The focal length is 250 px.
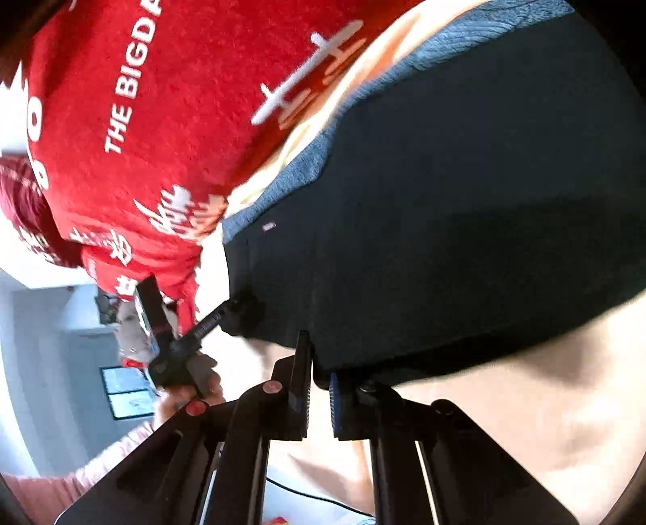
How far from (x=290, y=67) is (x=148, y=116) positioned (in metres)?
0.191

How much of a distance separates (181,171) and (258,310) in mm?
251

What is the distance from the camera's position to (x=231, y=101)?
0.751 feet

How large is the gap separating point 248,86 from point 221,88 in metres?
0.033

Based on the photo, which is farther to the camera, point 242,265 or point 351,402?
point 242,265

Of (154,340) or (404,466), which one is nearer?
(404,466)

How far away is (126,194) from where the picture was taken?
348mm

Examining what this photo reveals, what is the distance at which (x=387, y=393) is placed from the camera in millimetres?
76

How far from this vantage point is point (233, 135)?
0.276 meters

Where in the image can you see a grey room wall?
(48,343)

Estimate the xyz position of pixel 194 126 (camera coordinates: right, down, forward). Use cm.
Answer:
(-16.1, -19.0, 25.1)

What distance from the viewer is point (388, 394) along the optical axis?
0.075 metres

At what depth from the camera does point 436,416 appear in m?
0.063

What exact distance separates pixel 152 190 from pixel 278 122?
261 millimetres

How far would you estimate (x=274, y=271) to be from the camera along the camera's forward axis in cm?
26.6

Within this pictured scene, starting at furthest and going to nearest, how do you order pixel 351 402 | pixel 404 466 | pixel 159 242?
pixel 159 242 > pixel 351 402 > pixel 404 466

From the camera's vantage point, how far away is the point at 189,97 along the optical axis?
0.212 metres

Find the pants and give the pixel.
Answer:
[464, 182]

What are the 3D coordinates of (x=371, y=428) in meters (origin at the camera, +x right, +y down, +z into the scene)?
(0.016, 0.048, 0.065)
